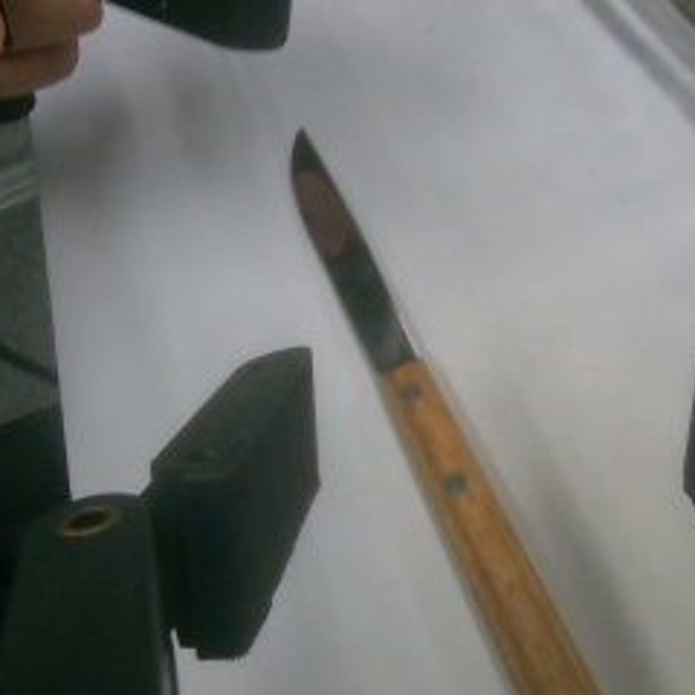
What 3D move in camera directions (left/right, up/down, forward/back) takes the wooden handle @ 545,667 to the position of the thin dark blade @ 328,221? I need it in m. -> left: 0.06 m / up: 0.11 m / forward: 0.07 m
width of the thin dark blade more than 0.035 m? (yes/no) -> no
